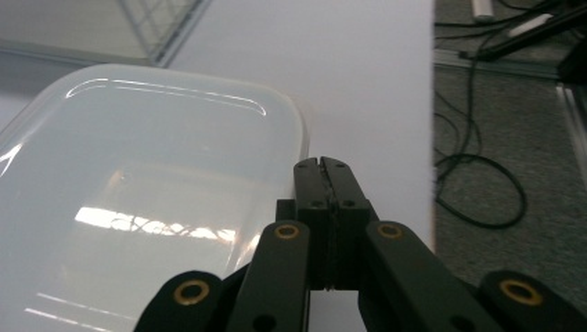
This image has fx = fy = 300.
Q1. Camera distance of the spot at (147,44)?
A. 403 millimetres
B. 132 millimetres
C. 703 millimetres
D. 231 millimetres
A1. D

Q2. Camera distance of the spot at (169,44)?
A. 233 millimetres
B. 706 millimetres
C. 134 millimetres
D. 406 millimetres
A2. A

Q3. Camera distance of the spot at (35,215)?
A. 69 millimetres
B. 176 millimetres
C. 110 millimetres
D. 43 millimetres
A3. B

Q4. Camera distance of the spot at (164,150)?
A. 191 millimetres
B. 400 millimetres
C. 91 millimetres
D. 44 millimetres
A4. A

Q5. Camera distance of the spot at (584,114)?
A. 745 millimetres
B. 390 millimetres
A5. A

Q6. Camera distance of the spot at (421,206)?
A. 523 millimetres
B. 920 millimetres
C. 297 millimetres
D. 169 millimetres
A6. D

